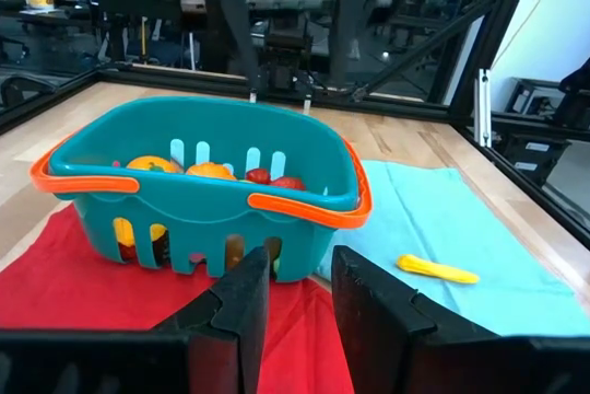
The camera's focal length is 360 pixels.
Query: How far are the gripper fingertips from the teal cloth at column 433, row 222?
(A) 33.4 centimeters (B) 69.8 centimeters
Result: (A)
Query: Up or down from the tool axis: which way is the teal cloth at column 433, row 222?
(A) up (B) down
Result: (B)
